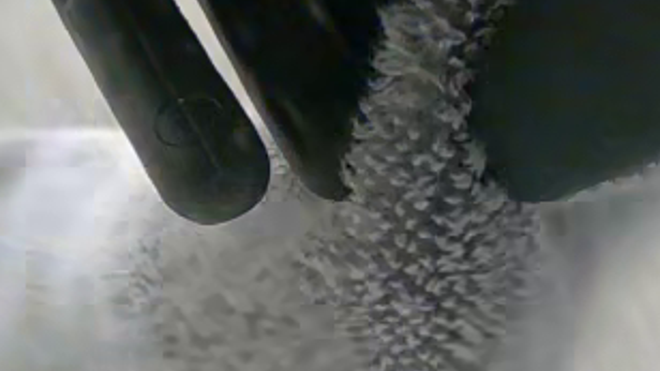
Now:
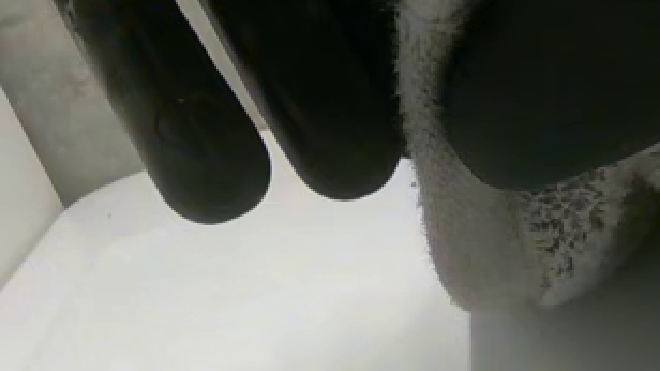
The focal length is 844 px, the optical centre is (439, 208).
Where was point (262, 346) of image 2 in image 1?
out of view
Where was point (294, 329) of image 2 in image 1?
out of view
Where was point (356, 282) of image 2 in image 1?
out of view
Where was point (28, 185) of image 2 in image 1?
out of view
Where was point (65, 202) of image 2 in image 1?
out of view
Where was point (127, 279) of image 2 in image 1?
out of view
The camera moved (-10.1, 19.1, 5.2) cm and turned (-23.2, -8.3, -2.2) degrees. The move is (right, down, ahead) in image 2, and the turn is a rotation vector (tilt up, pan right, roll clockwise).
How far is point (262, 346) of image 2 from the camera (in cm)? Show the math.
In image 1: out of view, so can't triangulate
Estimated depth ~ 37.2 cm
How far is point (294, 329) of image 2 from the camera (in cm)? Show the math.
In image 1: out of view, so can't triangulate
Estimated depth ~ 37.7 cm
